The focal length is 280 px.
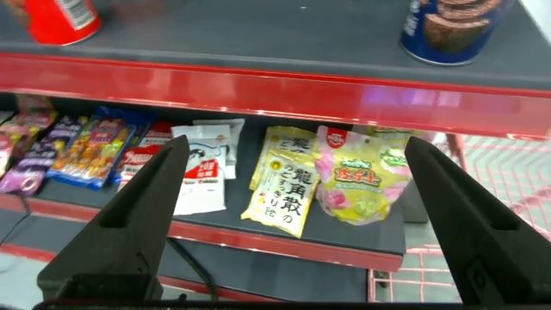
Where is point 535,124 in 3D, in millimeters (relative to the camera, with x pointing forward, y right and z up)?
(230, 213, 27)

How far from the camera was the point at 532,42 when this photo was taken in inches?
9.62

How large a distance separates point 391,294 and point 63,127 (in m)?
1.108

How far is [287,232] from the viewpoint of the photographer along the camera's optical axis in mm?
594

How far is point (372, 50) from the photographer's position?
250 mm

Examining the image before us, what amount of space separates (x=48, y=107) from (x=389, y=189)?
987mm

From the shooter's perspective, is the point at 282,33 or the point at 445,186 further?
the point at 282,33

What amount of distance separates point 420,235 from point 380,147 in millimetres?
751

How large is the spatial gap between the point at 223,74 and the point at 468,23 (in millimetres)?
193

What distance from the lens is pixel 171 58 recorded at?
0.262 m

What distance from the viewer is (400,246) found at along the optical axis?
0.569 metres

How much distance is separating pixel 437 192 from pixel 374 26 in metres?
0.224

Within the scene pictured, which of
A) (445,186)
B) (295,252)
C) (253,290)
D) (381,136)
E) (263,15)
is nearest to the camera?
(445,186)

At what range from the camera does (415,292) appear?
931mm

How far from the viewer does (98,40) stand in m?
0.291

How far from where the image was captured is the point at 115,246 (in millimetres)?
75

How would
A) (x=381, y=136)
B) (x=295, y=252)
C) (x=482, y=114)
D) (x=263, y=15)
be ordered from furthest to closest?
(x=295, y=252) > (x=381, y=136) > (x=263, y=15) > (x=482, y=114)

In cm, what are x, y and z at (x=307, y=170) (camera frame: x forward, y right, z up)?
(65.2, 7.7, -3.3)

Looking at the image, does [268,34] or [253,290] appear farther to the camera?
[253,290]

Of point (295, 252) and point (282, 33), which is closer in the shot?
point (282, 33)

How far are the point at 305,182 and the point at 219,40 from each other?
1.370 feet

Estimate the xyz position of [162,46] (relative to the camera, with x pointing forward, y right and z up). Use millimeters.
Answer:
(275, -109, 108)

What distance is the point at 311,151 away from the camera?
0.688 m
